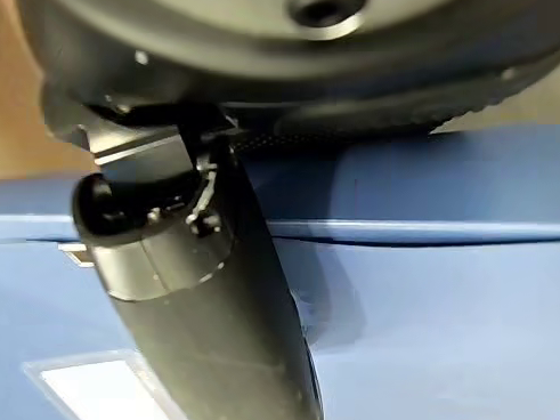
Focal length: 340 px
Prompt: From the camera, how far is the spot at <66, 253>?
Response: 10.1 centimetres.

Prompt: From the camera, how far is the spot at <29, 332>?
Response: 12.3 centimetres.

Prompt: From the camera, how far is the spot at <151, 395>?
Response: 14.0 centimetres.

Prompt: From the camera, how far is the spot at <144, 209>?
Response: 6.6 centimetres.

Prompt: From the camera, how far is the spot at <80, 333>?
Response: 12.0 centimetres.

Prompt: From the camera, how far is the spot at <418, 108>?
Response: 6.6 centimetres.

